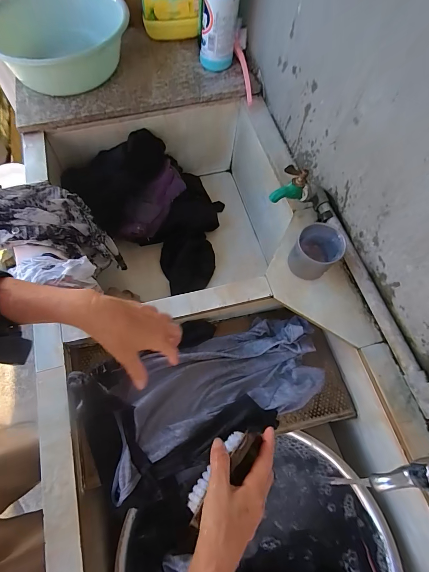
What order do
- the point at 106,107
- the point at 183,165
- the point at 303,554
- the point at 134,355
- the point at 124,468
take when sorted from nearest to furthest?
the point at 134,355 < the point at 124,468 < the point at 303,554 < the point at 106,107 < the point at 183,165

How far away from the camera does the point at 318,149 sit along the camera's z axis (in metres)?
0.56

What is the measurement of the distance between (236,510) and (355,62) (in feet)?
1.87

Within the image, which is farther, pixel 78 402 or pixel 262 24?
pixel 262 24

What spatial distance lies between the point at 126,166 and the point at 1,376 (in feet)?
3.30

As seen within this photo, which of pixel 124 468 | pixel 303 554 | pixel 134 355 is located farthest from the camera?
pixel 303 554

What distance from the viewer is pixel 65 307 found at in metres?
0.29

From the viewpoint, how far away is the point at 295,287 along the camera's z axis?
51.9 centimetres

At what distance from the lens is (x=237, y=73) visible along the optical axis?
0.72m

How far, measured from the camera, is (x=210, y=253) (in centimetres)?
71.3

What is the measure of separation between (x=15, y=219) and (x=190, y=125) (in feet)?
1.53

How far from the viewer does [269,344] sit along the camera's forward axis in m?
0.51

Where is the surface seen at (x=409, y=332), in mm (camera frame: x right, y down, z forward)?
(265, 69, 447)

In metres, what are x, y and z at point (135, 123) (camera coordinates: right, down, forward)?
(-0.187, -0.359, 0.683)

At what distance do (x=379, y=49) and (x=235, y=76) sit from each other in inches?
15.33

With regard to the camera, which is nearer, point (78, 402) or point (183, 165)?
point (78, 402)

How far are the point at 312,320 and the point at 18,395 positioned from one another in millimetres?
1159

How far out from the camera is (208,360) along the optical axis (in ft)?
1.61

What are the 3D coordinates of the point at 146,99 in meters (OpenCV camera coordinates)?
(-0.155, -0.396, 0.663)

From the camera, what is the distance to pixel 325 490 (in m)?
0.47

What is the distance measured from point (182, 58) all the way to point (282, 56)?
28.0cm

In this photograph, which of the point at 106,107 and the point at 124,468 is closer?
the point at 124,468

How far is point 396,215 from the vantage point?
42.7 cm
